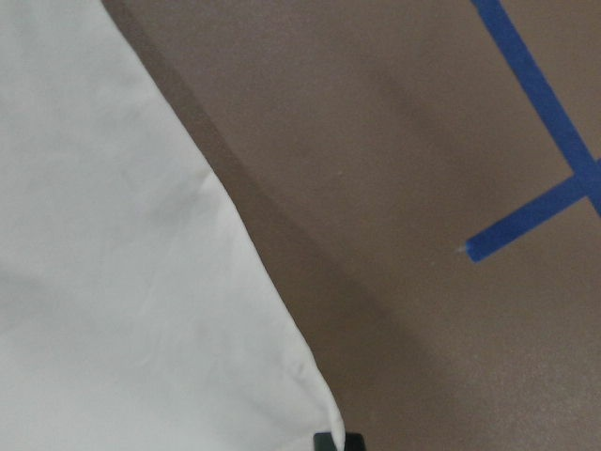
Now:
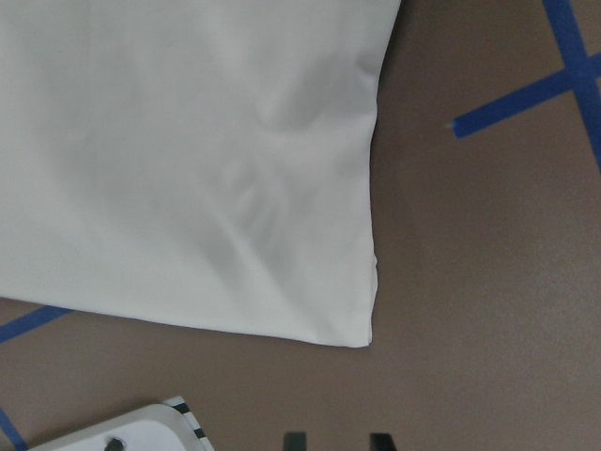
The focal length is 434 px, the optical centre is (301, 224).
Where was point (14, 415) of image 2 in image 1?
out of view
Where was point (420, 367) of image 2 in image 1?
out of view
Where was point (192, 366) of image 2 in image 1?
out of view
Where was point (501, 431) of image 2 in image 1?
out of view
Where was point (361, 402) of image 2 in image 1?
out of view
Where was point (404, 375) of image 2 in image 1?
out of view
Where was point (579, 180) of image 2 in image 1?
out of view
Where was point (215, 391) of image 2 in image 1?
out of view
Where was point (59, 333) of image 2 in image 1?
out of view
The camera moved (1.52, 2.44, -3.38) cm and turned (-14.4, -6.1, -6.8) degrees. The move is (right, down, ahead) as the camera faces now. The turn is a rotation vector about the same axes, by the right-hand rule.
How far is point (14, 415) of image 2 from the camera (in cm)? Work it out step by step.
In image 1: out of view, so can't triangulate
Estimated depth ≈ 28.4 cm
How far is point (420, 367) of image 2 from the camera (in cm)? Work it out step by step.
In image 1: out of view, so can't triangulate
Estimated depth ≈ 23.7 cm
